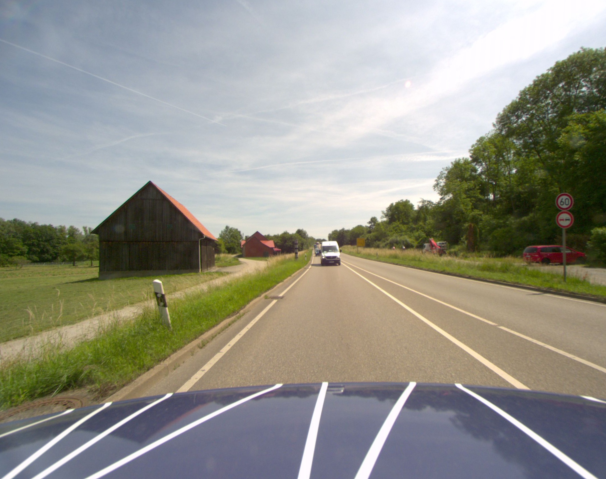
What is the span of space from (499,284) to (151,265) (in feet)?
109

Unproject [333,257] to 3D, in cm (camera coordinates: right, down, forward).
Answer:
(340, 194, 2707)

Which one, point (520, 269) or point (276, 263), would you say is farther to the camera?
point (276, 263)

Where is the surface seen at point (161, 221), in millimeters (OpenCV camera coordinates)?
(-16112, -1975, 31721)

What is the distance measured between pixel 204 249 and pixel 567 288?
112ft

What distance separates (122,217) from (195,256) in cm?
861

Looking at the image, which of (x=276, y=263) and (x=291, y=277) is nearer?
(x=291, y=277)

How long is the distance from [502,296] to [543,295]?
1311 mm

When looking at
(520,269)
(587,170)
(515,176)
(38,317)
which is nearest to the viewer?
(520,269)

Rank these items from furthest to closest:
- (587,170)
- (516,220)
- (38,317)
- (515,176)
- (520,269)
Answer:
1. (515,176)
2. (516,220)
3. (587,170)
4. (38,317)
5. (520,269)

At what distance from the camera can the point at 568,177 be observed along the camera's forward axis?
27.0m

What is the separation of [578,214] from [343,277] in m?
31.7

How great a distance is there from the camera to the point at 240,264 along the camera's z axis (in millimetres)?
47043

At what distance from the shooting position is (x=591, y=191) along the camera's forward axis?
2506cm

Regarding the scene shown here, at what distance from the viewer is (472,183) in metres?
58.9

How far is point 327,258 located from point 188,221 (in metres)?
17.3

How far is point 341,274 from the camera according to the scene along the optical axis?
1757 centimetres

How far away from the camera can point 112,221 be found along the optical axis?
3091 centimetres

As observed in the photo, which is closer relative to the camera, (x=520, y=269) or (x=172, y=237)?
(x=520, y=269)

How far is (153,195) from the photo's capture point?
3174 centimetres

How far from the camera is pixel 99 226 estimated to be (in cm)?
3035

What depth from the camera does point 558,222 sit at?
26.4 ft

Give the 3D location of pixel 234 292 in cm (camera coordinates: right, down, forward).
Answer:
(-218, 173, 858)
